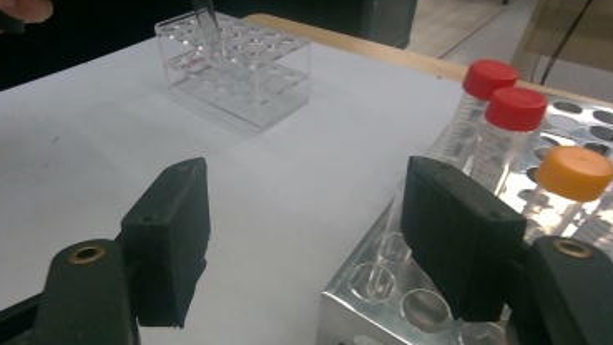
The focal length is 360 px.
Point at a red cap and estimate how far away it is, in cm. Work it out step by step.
Location: (492, 75)
Opposite edges: (468, 69), (504, 87)
Size in pixels = sqrt((504 - 468)^2 + (87 - 69)^2) = 40 px
True size: about 1.7 cm
Distance from the camera = focal length * true size / size in pixels = 360 * 1.7 / 40 = 15.3 cm
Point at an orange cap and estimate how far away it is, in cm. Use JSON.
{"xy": [575, 173], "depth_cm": 12.3}
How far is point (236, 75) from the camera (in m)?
0.350
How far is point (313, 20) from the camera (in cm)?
150.6
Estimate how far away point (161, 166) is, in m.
0.328
